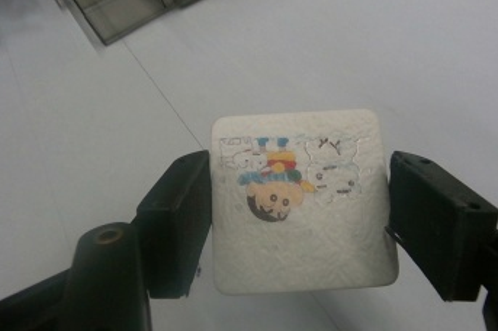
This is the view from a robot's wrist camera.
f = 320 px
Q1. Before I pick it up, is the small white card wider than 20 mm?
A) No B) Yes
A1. B

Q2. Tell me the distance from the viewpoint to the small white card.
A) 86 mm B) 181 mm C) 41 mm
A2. A

